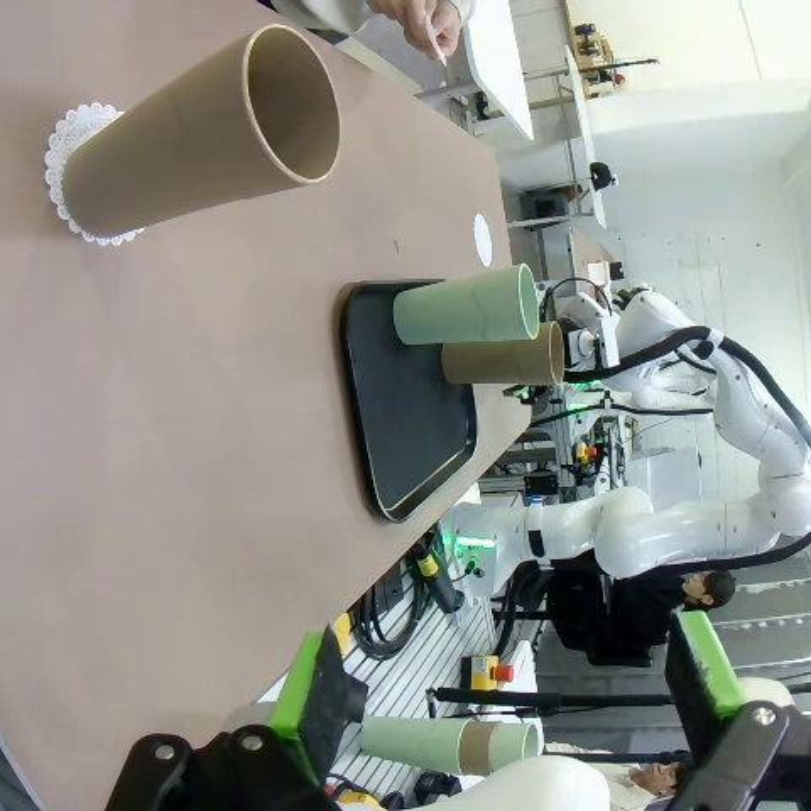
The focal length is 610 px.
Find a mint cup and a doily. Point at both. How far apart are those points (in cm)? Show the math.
Mint cup: at (492, 304), depth ≈ 65.3 cm
Doily: at (83, 122), depth ≈ 29.5 cm
Gap in the image plane ≈ 26.9 cm
Depth gap = 65.3 - 29.5 = 35.8 cm
Total distance = sqrt(gap in the image plane^2 + depth gap^2) = sqrt(26.9^2 + 35.8^2) = 44.8 cm
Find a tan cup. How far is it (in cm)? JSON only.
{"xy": [244, 127], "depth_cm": 23.6}
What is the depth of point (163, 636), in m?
0.343
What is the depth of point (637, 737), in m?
3.439
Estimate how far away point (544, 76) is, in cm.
395.1
